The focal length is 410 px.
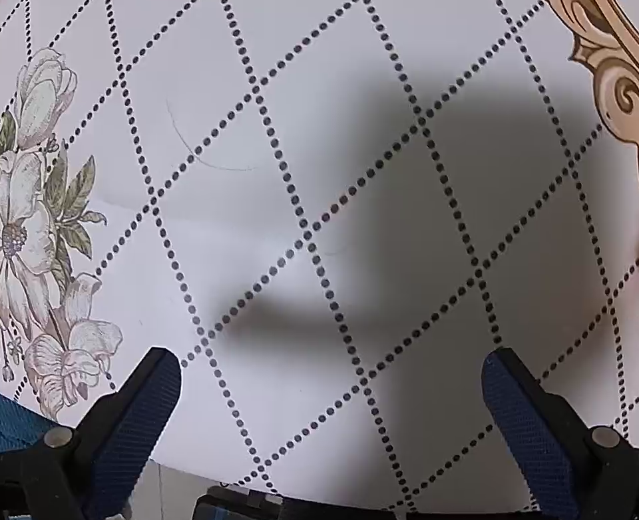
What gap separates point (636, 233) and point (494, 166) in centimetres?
8.7

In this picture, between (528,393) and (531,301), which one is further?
(531,301)

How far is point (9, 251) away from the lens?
18.9 centimetres

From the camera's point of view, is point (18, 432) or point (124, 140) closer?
point (124, 140)

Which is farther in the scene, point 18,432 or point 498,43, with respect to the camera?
point 18,432

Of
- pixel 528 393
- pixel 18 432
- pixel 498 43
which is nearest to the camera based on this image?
pixel 528 393

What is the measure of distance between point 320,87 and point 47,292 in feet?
0.586

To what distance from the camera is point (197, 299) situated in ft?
0.592

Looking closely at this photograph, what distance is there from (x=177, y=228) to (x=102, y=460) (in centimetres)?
12.6

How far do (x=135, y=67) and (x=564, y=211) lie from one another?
0.716ft

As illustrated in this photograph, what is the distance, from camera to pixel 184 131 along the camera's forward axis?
17.4 cm

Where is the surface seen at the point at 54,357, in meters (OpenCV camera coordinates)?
(-0.150, 0.057, 0.191)

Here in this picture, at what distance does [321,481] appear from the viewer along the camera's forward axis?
0.183m

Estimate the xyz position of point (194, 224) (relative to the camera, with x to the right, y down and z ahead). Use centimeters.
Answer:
(-5.6, -1.6, 17.7)

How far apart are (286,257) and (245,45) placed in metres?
0.099

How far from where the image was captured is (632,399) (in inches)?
6.53

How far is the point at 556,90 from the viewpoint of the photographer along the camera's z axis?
15.7 centimetres

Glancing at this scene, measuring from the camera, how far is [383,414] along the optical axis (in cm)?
17.8

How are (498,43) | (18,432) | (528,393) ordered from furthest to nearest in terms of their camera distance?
1. (18,432)
2. (498,43)
3. (528,393)

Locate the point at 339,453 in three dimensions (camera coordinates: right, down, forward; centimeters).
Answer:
(0.9, 9.3, 18.1)

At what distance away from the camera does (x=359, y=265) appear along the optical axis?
173mm

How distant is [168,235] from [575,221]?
18.9cm

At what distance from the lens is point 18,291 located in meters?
0.191
